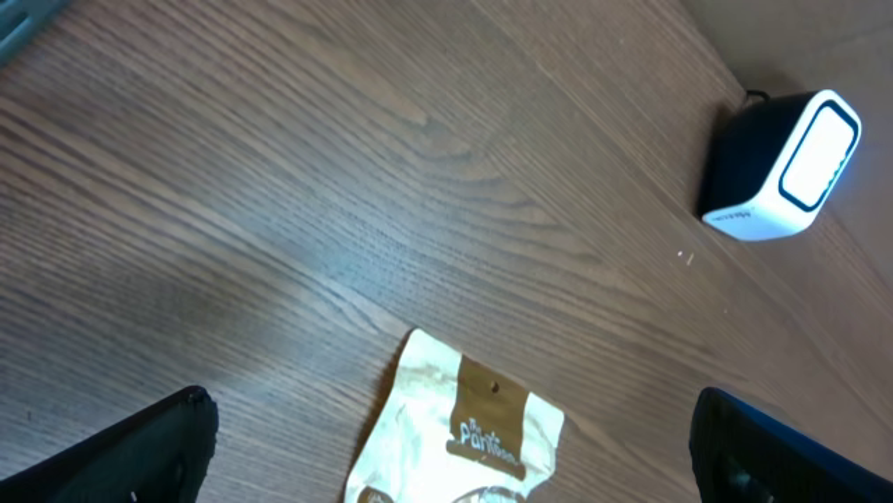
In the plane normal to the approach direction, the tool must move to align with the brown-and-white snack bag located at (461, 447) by 0.01 metres to the right and 0.17 metres down.
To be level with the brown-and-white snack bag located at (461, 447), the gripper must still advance 0.14 metres.
